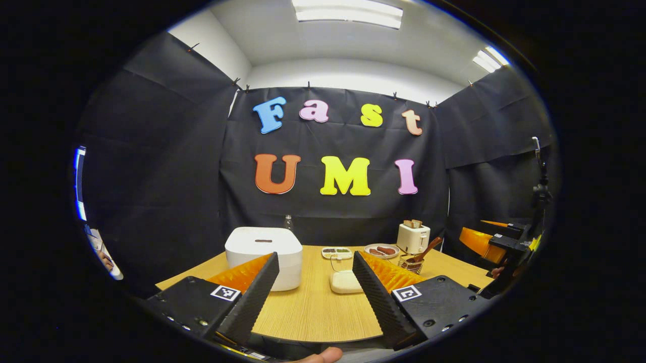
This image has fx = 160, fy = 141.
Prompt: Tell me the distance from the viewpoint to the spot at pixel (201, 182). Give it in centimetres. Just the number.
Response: 80.5

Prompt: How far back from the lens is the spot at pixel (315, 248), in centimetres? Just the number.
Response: 85.2

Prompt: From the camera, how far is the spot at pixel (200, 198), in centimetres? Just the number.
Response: 79.2

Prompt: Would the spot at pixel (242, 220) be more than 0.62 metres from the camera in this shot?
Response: yes

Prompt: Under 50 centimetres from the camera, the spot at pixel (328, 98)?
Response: no

